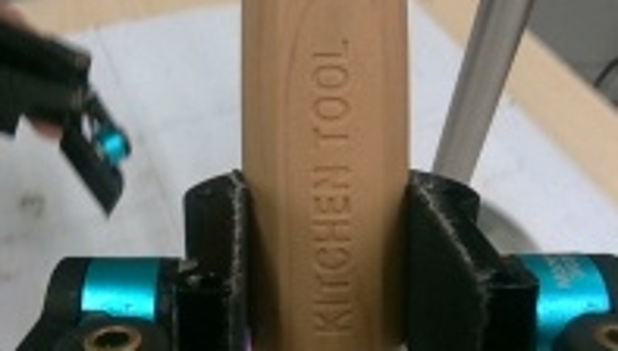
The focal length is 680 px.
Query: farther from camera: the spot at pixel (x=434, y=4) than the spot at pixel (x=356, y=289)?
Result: yes
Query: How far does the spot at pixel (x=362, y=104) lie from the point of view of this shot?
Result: approximately 82 millimetres
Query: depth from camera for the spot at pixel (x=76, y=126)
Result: approximately 279 millimetres
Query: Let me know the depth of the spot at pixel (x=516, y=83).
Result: approximately 544 millimetres
